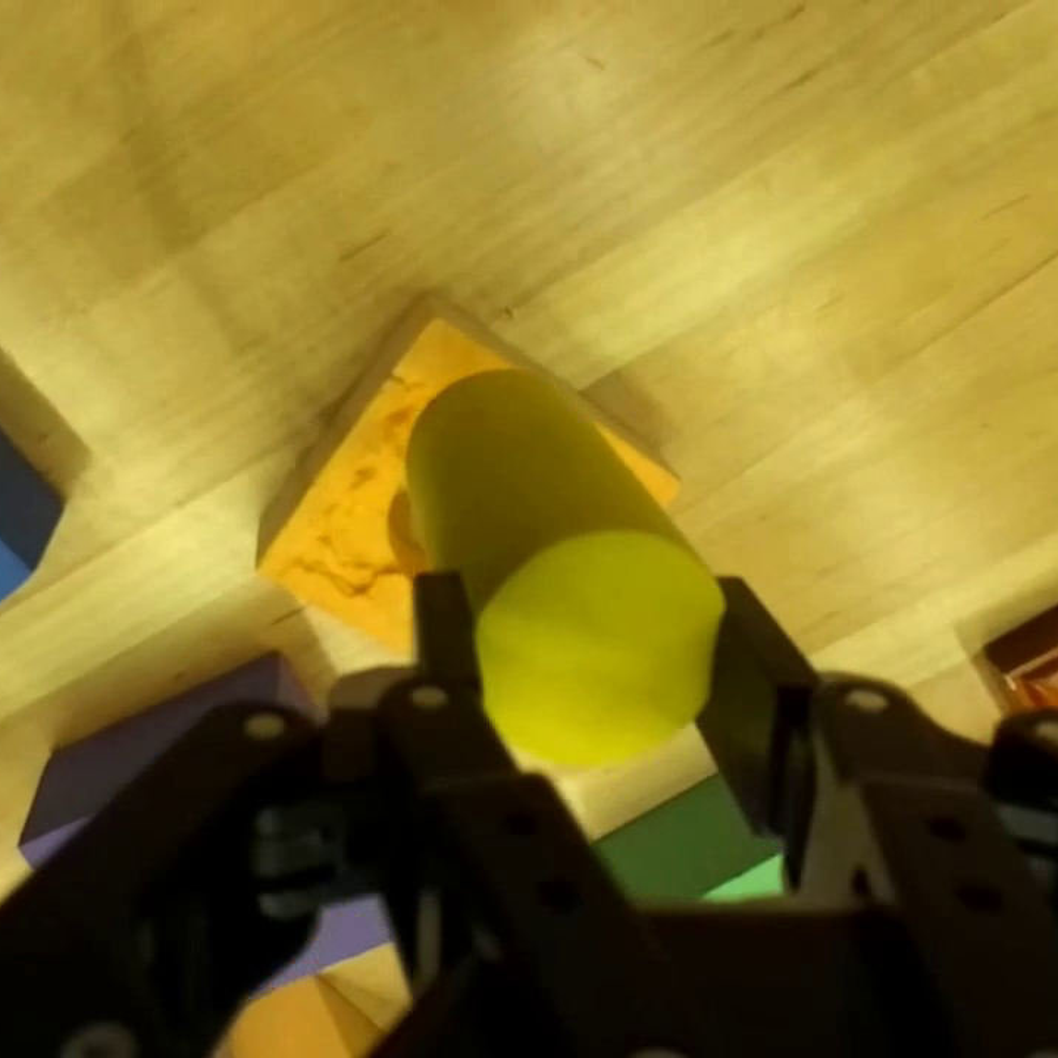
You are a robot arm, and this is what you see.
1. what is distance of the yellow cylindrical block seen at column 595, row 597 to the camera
approx. 14.7 centimetres
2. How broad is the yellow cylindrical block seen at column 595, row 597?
approx. 3.1 centimetres
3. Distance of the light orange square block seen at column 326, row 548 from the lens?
approx. 25.4 centimetres
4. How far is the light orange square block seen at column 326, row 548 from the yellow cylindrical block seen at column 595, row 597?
approx. 11.6 centimetres
